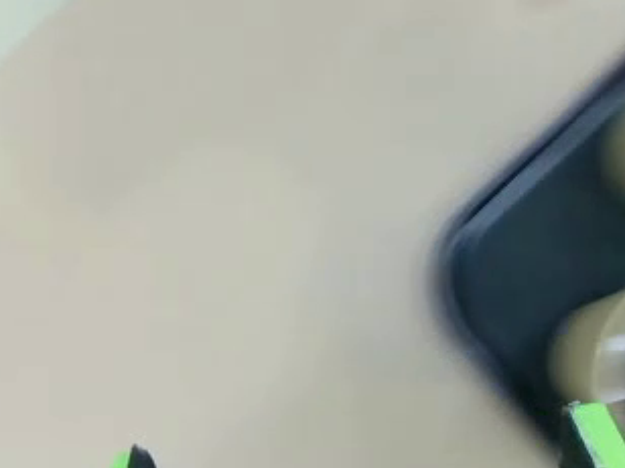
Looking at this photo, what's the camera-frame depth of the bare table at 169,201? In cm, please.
47.5

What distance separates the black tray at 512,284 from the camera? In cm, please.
43.8

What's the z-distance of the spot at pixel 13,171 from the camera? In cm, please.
49.3

